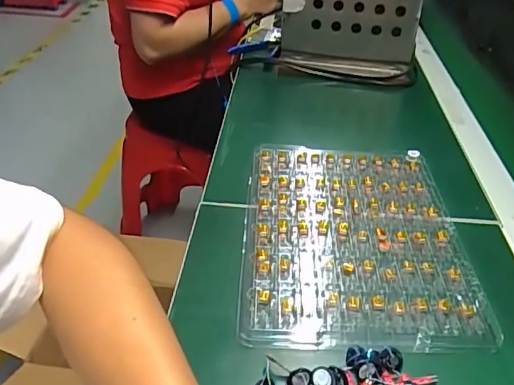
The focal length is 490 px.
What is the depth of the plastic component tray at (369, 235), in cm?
44.8
